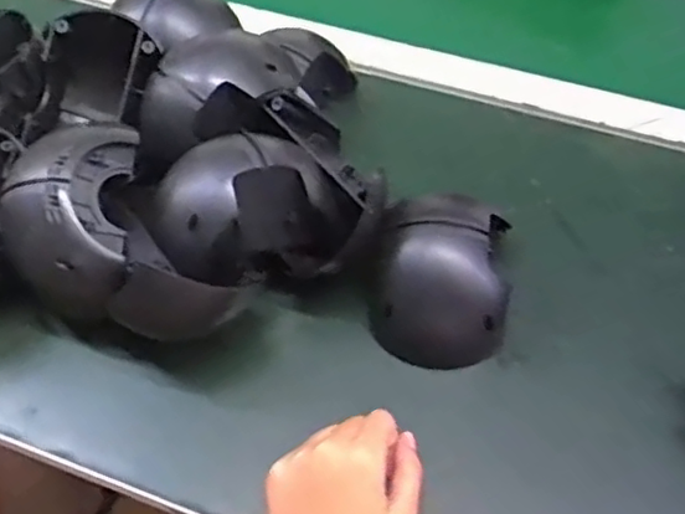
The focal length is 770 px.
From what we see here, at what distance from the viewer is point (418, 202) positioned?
53.1 cm

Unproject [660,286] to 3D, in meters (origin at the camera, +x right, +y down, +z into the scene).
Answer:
(0.228, 0.021, 0.548)

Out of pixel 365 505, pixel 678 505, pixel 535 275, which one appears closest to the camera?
pixel 365 505

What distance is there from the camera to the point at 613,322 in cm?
53.3

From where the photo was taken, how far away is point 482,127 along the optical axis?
0.622 m

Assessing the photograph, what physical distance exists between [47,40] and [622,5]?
646 mm

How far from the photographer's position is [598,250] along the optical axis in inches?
22.36

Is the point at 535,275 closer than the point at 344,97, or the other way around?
the point at 535,275

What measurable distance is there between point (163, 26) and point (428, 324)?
1.163 feet

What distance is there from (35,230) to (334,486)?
0.783 feet

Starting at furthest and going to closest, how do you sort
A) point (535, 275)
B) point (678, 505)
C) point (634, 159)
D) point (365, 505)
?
point (634, 159), point (535, 275), point (678, 505), point (365, 505)

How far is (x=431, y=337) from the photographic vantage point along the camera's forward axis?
506mm

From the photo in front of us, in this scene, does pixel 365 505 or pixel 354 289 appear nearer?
pixel 365 505

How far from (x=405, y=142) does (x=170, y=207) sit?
225mm

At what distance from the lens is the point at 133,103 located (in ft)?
1.892

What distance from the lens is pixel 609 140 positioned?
2.048 feet

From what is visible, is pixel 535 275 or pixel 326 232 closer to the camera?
pixel 326 232

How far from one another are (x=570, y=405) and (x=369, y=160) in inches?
9.88

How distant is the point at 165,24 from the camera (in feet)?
2.158

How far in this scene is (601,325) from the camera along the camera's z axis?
0.531m

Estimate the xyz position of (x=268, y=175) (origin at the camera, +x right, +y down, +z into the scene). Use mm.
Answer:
(-47, -51, 484)

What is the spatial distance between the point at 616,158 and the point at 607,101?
0.058 m

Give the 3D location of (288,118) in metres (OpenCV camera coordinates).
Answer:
(-0.038, -0.097, 0.539)
